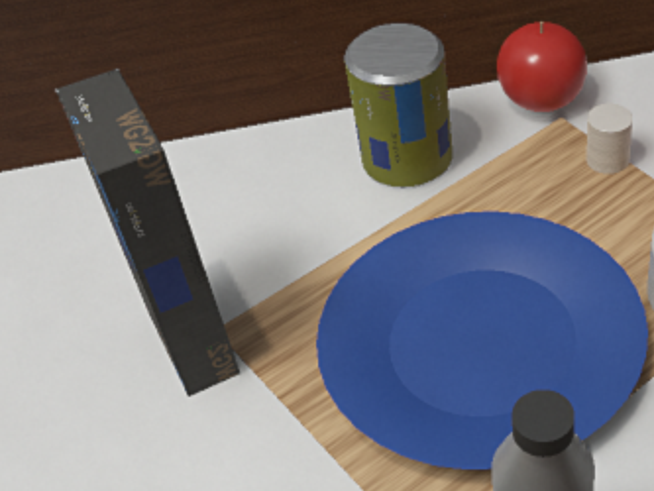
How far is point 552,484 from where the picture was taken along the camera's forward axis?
1.661 feet

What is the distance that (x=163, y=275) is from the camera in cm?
65.8

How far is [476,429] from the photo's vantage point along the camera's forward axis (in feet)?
2.195

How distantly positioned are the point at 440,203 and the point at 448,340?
0.462ft

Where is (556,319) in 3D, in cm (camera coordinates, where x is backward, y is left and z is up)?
(-72.6, -15.8, -5.1)

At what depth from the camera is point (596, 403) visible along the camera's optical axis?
66.1 cm

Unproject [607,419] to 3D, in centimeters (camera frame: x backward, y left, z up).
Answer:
(-64.8, -17.4, -10.9)

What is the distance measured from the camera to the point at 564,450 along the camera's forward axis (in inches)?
19.78

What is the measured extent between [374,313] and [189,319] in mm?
131

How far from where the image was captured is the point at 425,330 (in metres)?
0.737

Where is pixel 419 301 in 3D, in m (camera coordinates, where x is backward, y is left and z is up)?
(-0.756, -0.065, -0.040)

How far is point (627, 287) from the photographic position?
71.9 centimetres

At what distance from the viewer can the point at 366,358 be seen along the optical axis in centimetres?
72.1

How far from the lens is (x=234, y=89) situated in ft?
6.631
